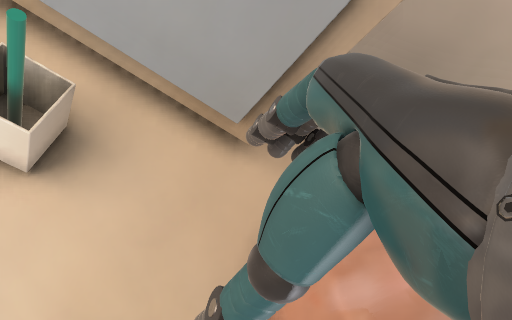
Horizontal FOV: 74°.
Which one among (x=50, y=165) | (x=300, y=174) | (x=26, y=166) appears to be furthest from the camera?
(x=50, y=165)

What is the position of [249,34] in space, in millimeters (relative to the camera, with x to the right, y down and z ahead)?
(-7, -130, 355)

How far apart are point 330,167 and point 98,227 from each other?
1.140ft

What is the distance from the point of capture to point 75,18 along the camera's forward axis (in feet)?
1.281

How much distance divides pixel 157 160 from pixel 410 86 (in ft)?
1.307

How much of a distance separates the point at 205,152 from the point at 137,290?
205mm

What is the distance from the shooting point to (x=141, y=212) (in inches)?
15.87

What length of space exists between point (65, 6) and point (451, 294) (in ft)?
1.474

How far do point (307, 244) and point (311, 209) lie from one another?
0.011 metres

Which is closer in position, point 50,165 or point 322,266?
point 322,266

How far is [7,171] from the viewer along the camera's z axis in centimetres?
34.9

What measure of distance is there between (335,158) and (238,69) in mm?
322

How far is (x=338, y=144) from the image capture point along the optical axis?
94 mm

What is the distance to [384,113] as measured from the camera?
0.080 meters

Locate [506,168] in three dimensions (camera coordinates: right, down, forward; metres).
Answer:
(0.040, 0.001, 0.055)

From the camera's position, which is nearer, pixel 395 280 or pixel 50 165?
pixel 395 280

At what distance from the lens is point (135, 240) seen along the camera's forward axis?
0.385 m

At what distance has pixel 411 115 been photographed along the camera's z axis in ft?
0.239

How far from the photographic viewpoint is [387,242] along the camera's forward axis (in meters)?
0.075

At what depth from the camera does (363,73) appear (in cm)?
10.2

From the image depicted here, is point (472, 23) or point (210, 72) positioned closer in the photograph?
point (210, 72)

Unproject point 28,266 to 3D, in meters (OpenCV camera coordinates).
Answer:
(-0.214, 0.100, 0.322)

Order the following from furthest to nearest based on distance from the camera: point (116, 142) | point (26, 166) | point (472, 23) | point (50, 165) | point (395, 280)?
point (472, 23) > point (116, 142) > point (50, 165) > point (26, 166) > point (395, 280)
